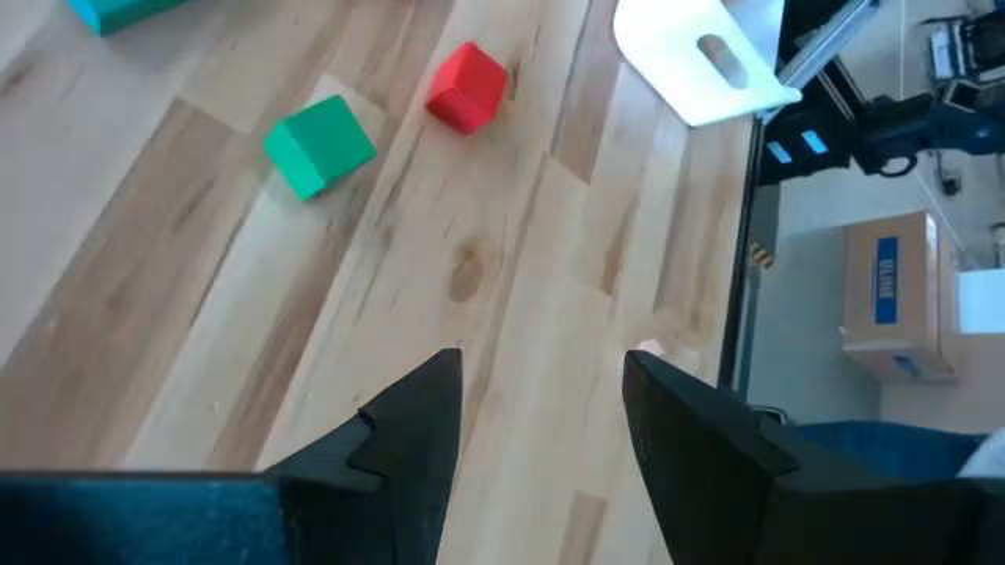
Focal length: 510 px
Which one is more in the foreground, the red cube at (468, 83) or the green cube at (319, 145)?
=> It looks like the green cube is nearer.
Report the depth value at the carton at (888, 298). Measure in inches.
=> 108.5 in from the camera.
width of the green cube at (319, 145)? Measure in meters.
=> 0.041 m or so.
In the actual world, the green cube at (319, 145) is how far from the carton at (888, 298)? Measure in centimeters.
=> Approximately 334.8 cm.
